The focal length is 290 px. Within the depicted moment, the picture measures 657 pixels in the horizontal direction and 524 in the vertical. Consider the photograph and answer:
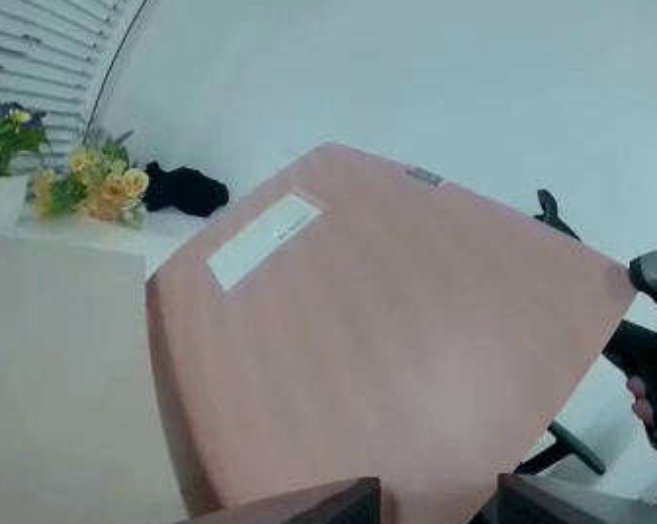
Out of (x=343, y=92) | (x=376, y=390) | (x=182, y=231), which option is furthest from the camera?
(x=343, y=92)

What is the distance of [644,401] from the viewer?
0.095 metres

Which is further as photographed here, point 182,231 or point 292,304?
point 182,231

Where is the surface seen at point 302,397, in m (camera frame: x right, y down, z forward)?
(-0.015, 0.060, 0.130)

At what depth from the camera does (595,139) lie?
25.35 inches

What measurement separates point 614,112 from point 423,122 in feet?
2.064

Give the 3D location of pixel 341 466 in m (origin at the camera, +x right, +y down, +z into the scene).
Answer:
(0.000, 0.083, 0.106)

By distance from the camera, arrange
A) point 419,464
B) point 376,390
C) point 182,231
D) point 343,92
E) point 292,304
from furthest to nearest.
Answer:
point 343,92 > point 182,231 > point 292,304 > point 376,390 > point 419,464

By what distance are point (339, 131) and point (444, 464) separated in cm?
76.5

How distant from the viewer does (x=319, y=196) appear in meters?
0.203

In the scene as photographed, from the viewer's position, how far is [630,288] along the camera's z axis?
0.095 m

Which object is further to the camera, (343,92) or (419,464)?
(343,92)

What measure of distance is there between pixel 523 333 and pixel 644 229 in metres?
1.140

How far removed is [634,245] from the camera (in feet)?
2.213

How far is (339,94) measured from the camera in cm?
72.3

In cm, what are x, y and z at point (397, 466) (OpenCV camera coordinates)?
(2.2, 8.0, 9.6)

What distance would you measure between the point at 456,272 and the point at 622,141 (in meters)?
1.035

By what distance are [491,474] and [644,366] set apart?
13.7 cm

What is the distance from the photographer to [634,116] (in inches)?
23.63

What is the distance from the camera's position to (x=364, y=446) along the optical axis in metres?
0.106

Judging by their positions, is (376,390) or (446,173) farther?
(446,173)

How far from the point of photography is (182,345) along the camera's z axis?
0.594 feet

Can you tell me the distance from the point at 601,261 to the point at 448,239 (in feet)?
0.291
